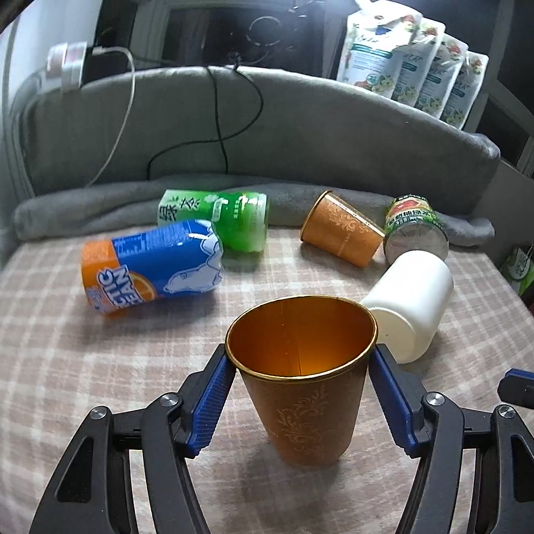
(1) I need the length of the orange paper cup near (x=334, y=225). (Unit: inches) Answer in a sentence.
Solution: A ruler laid along the orange paper cup near (x=334, y=225) would read about 3.3 in.
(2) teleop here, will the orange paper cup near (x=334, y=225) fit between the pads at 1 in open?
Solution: no
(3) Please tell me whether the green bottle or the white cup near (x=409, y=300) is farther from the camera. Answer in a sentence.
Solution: From the camera's viewpoint, the farther of the green bottle and the white cup near (x=409, y=300) is the green bottle.
